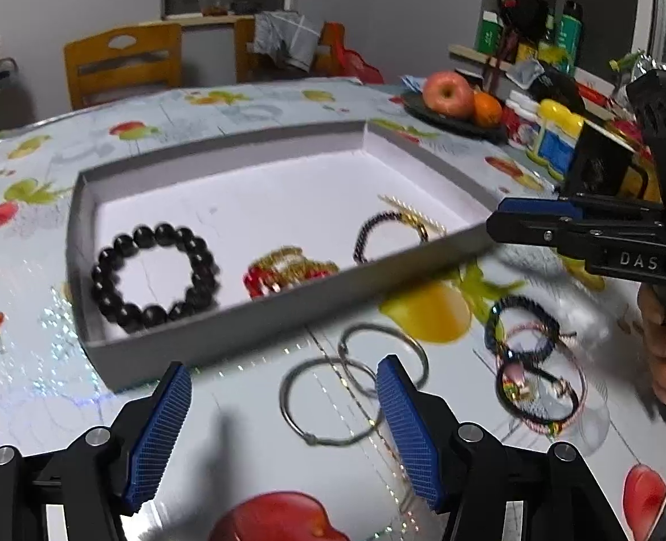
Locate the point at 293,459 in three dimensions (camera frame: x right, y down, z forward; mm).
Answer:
(-14, 79, 130)

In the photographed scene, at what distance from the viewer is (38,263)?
0.610ft

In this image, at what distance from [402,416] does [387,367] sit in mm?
20

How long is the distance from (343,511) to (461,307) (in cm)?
14.4

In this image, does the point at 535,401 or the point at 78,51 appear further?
the point at 78,51

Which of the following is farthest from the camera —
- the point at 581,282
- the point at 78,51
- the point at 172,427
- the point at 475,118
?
the point at 78,51

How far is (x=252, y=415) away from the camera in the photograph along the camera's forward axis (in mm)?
142

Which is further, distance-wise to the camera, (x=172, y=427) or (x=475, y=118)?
(x=475, y=118)

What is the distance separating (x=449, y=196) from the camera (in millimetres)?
300

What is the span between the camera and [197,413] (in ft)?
0.453

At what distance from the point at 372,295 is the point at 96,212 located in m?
0.225

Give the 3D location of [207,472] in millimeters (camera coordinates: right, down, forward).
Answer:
(-49, 82, 119)

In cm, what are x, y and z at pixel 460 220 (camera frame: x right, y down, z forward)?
(11.3, -4.4, 29.4)

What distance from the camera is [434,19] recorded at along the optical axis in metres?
1.003

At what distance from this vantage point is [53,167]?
0.298m

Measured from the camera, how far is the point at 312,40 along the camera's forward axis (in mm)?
1092

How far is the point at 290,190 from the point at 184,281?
0.431ft

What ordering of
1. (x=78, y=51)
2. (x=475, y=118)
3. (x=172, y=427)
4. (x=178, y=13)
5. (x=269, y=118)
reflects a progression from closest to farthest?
(x=172, y=427)
(x=269, y=118)
(x=475, y=118)
(x=78, y=51)
(x=178, y=13)

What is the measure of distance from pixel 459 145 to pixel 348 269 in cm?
40.2

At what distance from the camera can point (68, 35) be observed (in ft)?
2.454

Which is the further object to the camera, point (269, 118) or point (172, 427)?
point (269, 118)

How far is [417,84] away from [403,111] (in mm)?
206

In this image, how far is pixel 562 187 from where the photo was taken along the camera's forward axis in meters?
0.391
